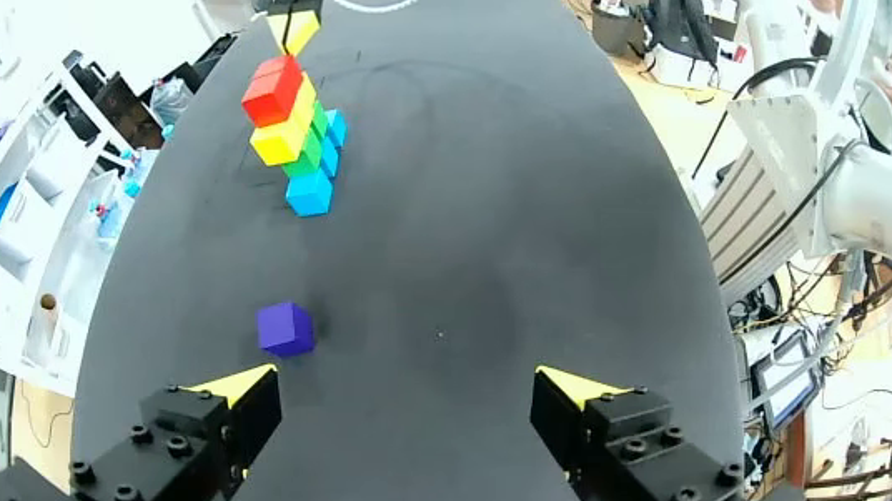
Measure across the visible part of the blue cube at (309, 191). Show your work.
Real span ~ 3.8 cm
Edges: (309, 173), (309, 215)
Span in pixels = 215 - 173 = 42 px
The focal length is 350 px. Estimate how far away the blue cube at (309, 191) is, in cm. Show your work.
Distance = focal length * real span / span in pixels = 350 * 3.8 / 42 = 31.7 cm
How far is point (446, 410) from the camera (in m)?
0.21
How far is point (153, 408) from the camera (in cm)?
6.0
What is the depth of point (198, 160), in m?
0.42
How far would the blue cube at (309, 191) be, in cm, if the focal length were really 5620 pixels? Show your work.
Distance = focal length * real span / span in pixels = 5620 * 3.8 / 42 = 508.5 cm
